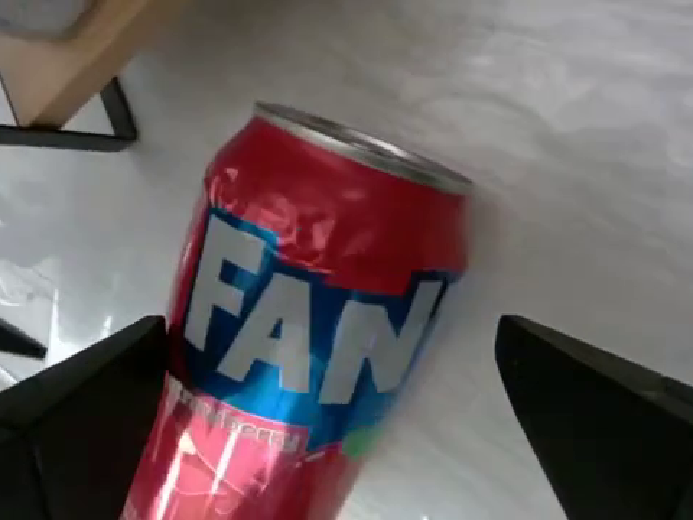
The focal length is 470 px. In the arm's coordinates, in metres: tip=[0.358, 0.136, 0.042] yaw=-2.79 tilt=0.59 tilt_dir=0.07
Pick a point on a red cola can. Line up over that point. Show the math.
Red cola can: at (322, 262)
Where the gripper would land: (337, 342)
Gap right in the image ≈ 0.005 m (measured in the arm's xy plane; from this camera angle, the point appears left of the landing spot)
Gap up in the image ≈ 0.023 m
Image right, in the arm's axes = (cos(yaw), sin(yaw)) = (cos(-2.79), sin(-2.79)) = (-0.939, -0.344)
Image up, in the arm's axes = (-sin(yaw), cos(yaw)) = (0.344, -0.939)
Move = gap right · image right + gap up · image up = 0.005 · (-0.939, -0.344) + 0.023 · (0.344, -0.939) = (0.003, -0.023) m
Goal = tip + move = (0.358, 0.136) + (0.003, -0.023) = (0.361, 0.113) m
Length of the move = √(0.003² + (-0.023)²) = 0.023 m
Lined up already (within 0.02 m)? 0.023 ≥ 0.02, so no
